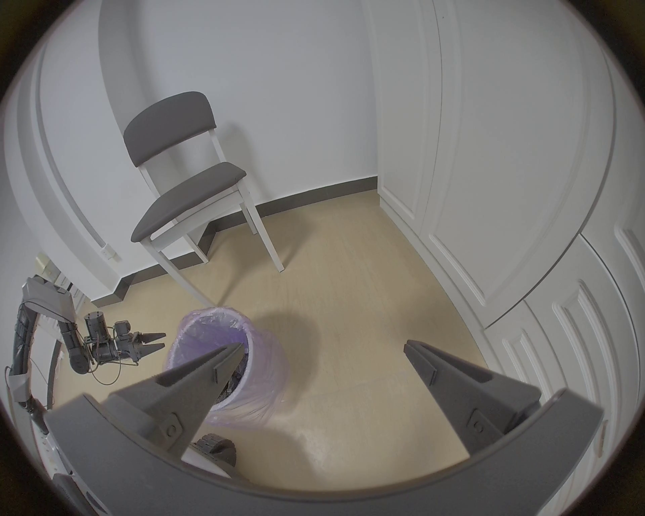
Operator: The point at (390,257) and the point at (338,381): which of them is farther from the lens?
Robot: point at (390,257)
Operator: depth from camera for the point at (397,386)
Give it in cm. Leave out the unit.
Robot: 38.8
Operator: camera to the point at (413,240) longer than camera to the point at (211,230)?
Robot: nope
